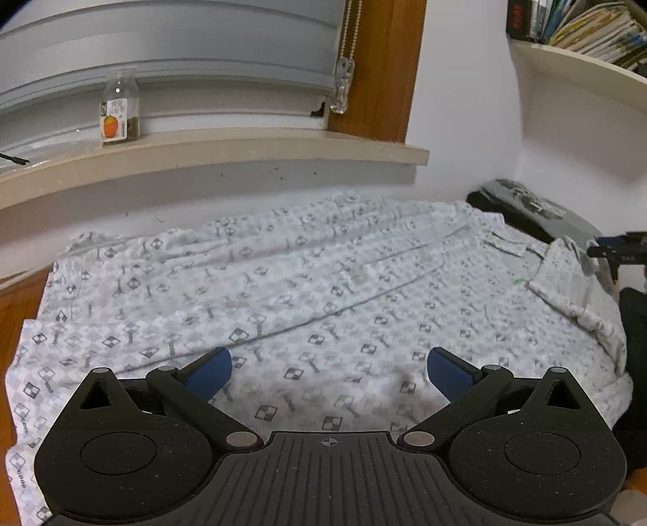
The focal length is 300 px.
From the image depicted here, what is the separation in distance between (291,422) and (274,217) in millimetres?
254

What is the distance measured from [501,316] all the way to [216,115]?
0.43m

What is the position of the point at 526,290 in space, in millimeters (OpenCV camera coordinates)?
(232, 17, 302)

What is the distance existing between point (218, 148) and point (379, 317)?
0.22m

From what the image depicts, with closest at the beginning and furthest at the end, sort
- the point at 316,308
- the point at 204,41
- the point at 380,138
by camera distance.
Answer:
1. the point at 316,308
2. the point at 204,41
3. the point at 380,138

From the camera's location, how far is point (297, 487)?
0.146 feet

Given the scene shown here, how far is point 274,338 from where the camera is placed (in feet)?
0.62

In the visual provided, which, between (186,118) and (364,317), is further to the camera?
(186,118)

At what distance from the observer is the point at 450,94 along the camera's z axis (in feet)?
1.53

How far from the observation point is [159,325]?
0.591 ft

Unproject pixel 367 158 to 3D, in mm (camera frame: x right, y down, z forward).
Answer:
(52, -161, 391)

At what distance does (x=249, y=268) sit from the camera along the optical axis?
255 mm

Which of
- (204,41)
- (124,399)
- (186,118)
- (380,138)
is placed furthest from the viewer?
(380,138)

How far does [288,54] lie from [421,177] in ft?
1.06

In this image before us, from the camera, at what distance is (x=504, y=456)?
0.149 feet

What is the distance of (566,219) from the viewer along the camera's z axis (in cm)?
55.6

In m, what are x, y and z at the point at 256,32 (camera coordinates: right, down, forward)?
(-0.099, -0.329, 0.300)

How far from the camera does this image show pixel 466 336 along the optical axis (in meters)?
0.22

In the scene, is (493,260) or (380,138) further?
(380,138)

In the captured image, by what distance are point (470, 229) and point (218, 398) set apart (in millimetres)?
436

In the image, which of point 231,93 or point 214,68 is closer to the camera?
point 214,68

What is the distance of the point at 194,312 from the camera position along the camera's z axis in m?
0.19

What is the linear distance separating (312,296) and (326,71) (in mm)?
366
